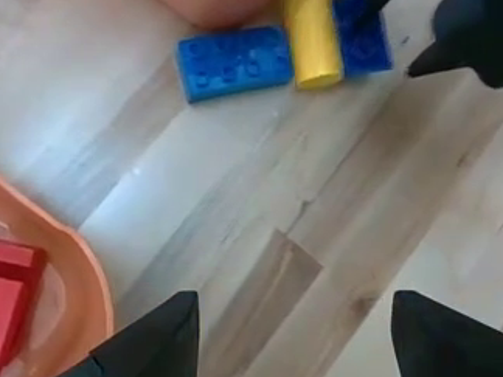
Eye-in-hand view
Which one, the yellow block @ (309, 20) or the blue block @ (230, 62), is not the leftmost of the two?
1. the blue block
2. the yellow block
2. the yellow block

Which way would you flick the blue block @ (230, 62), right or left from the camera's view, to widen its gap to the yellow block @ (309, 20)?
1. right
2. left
2. left

